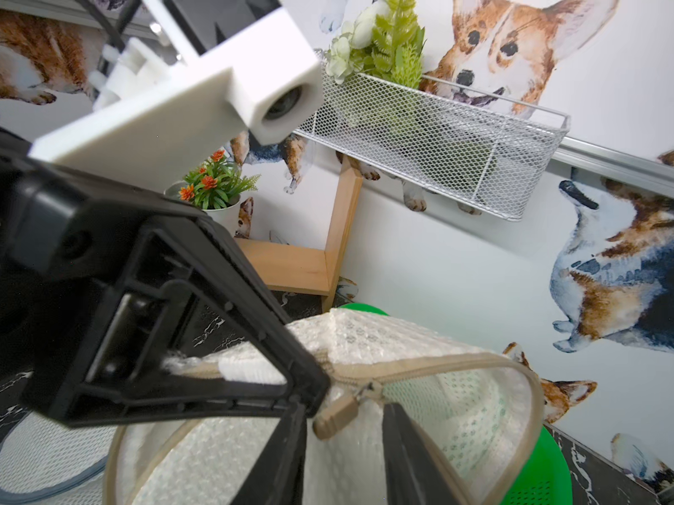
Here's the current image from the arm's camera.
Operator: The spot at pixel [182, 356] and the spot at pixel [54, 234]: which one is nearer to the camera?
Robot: spot at pixel [54, 234]
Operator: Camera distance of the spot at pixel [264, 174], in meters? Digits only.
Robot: 0.736
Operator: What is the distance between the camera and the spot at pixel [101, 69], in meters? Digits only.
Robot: 0.113
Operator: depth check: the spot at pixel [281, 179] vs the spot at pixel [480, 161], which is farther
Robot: spot at pixel [281, 179]
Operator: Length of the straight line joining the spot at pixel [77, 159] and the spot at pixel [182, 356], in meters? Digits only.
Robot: 0.075
